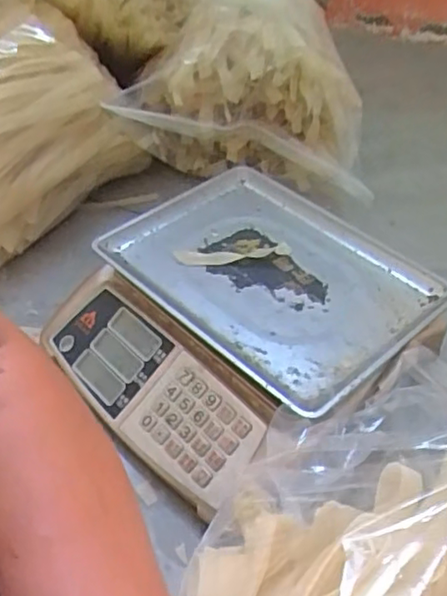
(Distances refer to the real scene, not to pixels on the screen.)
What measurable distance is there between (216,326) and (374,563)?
0.343 meters

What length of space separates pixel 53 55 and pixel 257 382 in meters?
0.517

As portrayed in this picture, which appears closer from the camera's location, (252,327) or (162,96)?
(252,327)

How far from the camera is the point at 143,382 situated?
644mm

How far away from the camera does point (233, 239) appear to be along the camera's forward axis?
0.726 m

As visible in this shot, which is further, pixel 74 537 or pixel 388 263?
pixel 388 263

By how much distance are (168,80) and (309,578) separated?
673mm

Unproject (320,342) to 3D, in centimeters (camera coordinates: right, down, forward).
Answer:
(9.6, 4.4, 60.4)

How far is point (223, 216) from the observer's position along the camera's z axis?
29.77 inches

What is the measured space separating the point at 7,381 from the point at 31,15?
2.418ft

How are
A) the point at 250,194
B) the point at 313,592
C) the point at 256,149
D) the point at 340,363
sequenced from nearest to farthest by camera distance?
1. the point at 313,592
2. the point at 340,363
3. the point at 250,194
4. the point at 256,149

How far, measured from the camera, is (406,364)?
59.1cm

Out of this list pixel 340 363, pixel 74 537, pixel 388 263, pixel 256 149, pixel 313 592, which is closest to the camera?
pixel 74 537

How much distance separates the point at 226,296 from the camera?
25.95 inches

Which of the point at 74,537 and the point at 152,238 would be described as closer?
the point at 74,537

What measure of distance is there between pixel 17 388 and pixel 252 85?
0.710 meters

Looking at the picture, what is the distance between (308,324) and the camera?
629 mm

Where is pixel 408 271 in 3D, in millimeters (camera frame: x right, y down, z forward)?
(202, -29, 672)

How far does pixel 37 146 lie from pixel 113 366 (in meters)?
0.312

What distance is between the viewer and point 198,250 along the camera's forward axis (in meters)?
0.712

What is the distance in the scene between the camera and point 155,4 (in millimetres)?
867

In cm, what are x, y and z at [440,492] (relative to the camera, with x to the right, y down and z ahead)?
(11.7, 10.5, 32.4)

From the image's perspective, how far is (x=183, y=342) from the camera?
637mm
